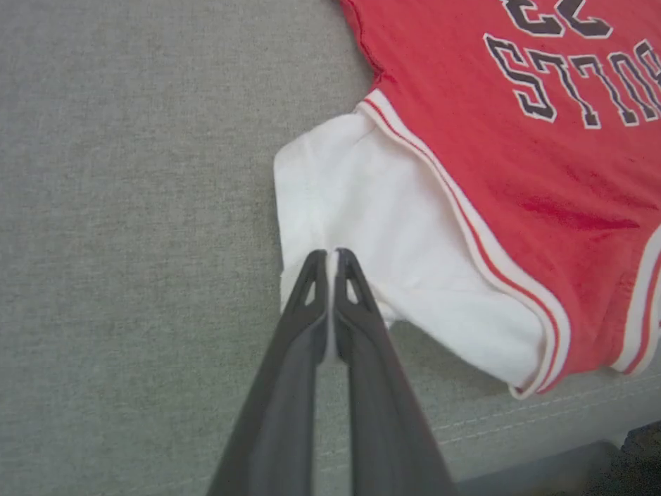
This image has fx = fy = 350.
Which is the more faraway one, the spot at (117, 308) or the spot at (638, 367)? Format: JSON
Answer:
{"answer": "spot at (638, 367)"}
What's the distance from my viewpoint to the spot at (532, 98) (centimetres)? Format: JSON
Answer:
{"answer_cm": 20.0}
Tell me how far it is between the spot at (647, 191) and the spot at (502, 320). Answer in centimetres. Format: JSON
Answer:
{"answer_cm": 13.1}
